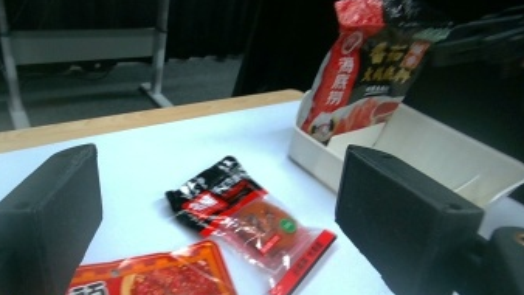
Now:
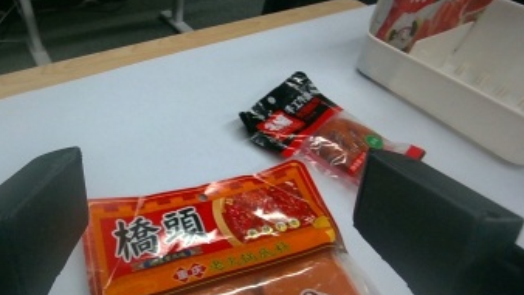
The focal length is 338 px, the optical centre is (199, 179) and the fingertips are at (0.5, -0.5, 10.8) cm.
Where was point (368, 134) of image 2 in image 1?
[283, 218]
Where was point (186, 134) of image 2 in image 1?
[114, 209]
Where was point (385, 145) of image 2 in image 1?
[298, 229]
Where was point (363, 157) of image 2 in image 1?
[274, 240]
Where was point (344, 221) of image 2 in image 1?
out of view
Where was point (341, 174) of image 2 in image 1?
[253, 256]
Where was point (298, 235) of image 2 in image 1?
out of view
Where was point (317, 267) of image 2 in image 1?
out of view
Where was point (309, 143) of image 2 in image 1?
[227, 224]
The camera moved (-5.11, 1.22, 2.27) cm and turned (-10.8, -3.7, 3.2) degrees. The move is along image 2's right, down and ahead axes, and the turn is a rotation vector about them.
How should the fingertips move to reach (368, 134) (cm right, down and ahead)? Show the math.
In image 1: (283, 218)
Lens distortion: small
With the camera's turn undone = (283, 218) rotated by (10.8, 3.7, -3.2) degrees = (307, 149)
Disparity in x = 307 − 368 = -61 px
Pixels from centre = 307 − 199 = 108 px
Depth = (focal length × move right − pixels from centre × move ahead) ÷ disparity = (338 × (-5.11) − 108 × 2.27) ÷ (-61) = (-1727.18 − 245.16) ÷ (-61) = -1972.34 ÷ (-61) = 32.3 cm
Right of the camera = (x − centre x) × depth ÷ focal length = (368 − 199) × 32.3 ÷ 338 = 16.1 cm
Down from the camera = (y − centre y) × depth ÷ focal length = (134 − 179) × 32.3 ÷ 338 = -4.3 cm
Offset = (right, down, depth) − fingertips = (16.1, -4.3, 32.3) − (0.5, -0.5, 10.8) = (15.6, -3.8, 21.5) cm
Between the fingers? no
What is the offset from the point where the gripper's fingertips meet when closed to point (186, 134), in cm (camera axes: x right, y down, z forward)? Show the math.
In image 1: (114, 209)
Lens distortion: small
With the camera's turn undone = (114, 209) rotated by (10.8, 3.7, -3.2) degrees = (137, 149)
Disparity in x = 137 − 186 = -49 px
Pixels from centre = 137 − 199 = -62 px
Depth = (focal length × move right − pixels from centre × move ahead) ÷ disparity = (338 × (-5.11) − (-62) × 2.27) ÷ (-49) = (-1727.18 − (-140.74)) ÷ (-49) = -1586.44 ÷ (-49) = 32.4 cm
Right of the camera = (x − centre x) × depth ÷ focal length = (186 − 199) × 32.4 ÷ 338 = -1.2 cm
Down from the camera = (y − centre y) × depth ÷ focal length = (134 − 179) × 32.4 ÷ 338 = -4.3 cm
Offset = (right, down, depth) − fingertips = (-1.2, -4.3, 32.4) − (0.5, -0.5, 10.8) = (-1.7, -3.8, 21.6) cm
Between the fingers? no
